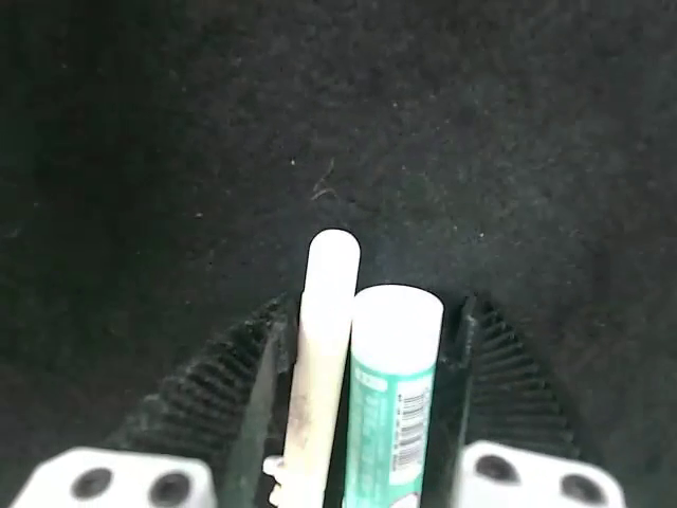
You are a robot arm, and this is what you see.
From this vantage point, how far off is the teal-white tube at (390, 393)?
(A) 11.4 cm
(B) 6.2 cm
(A) 11.4 cm
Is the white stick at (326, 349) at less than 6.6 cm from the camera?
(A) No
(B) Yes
(A) No
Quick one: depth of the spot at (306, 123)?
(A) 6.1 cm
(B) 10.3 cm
(B) 10.3 cm
